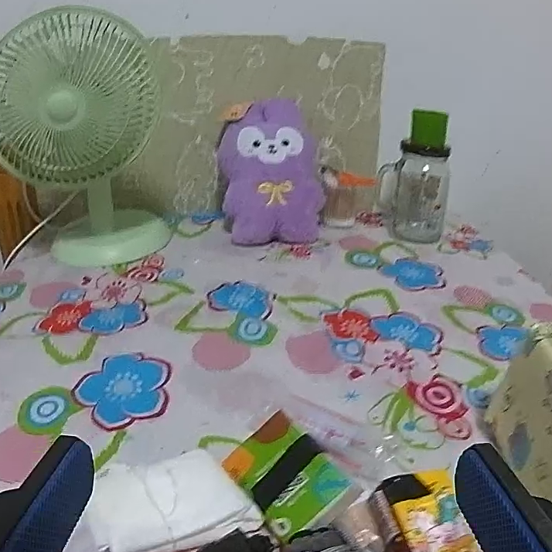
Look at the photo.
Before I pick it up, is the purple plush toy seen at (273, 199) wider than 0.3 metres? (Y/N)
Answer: N
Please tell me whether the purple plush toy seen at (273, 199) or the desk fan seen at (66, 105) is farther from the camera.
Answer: The purple plush toy, I'd say.
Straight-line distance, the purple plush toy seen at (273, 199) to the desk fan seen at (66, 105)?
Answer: About 28.9 centimetres apart.
